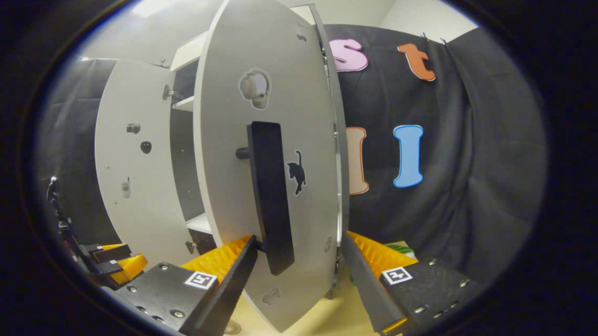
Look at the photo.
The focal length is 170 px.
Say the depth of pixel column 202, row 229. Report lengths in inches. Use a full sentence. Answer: Looking through the camera, pixel column 202, row 229 is about 17.2 in away.
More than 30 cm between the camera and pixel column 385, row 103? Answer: Yes
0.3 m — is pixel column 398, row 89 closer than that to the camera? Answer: No
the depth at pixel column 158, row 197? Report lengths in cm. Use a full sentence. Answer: From the lens, pixel column 158, row 197 is about 36.2 cm away.
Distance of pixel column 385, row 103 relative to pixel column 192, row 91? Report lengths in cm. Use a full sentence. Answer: The Euclidean distance from pixel column 192, row 91 to pixel column 385, row 103 measures 77.7 cm.
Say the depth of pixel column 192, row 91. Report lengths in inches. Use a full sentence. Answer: The distance between the lens and pixel column 192, row 91 is 19.4 in.
